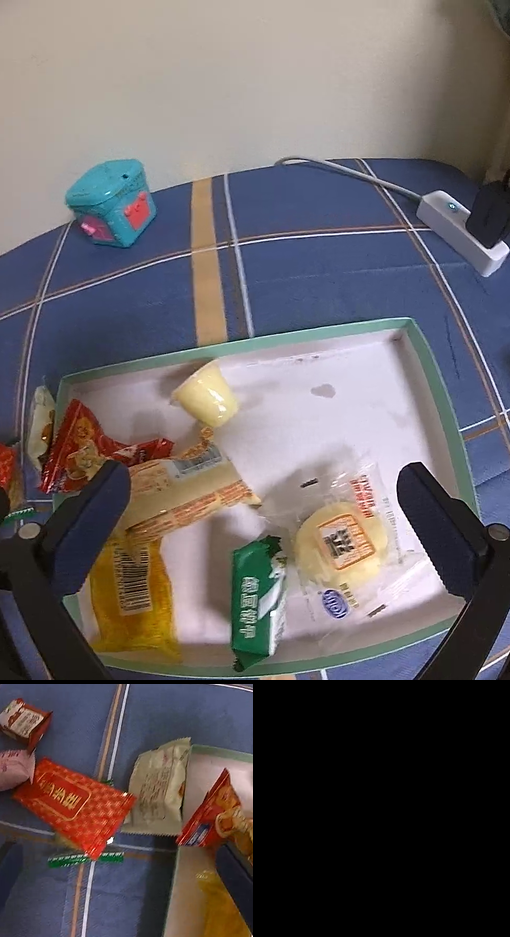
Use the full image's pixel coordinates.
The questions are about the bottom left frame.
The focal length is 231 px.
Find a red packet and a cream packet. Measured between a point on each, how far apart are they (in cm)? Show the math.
Red packet: at (78, 806), depth ≈ 19.2 cm
Cream packet: at (158, 791), depth ≈ 19.0 cm
Gap across the image ≈ 6.9 cm
Depth gap = 19.2 - 19.0 = 0.2 cm
Straight-line distance = √(gap across the image² + depth gap²) = √(6.9² + 0.2²) = 6.9 cm
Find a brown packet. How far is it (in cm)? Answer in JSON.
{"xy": [22, 720], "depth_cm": 24.7}
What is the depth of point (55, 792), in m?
0.205
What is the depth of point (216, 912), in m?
0.148
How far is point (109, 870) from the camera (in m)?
0.200
